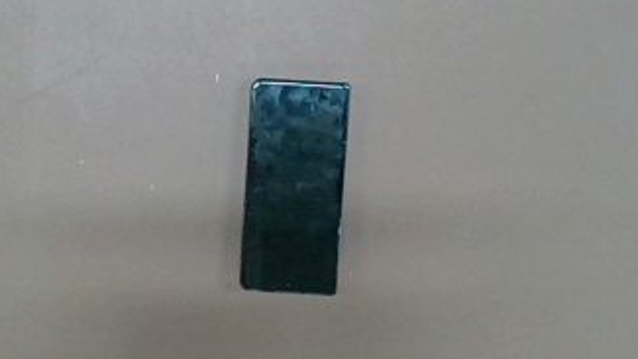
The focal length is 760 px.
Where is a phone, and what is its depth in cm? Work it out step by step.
Pixel: (299, 118)
Opposite edges: (288, 290), (301, 81)
Apparent size = √((301 − 288)² + (290 − 81)²) = 209 px
Actual size ≈ 15.6 cm
Distance = focal length × actual size ÷ apparent size = 760 × 15.6 ÷ 209 = 56.7 cm
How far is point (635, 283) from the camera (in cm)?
57.3
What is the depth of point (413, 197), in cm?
56.7
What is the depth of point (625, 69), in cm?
56.0
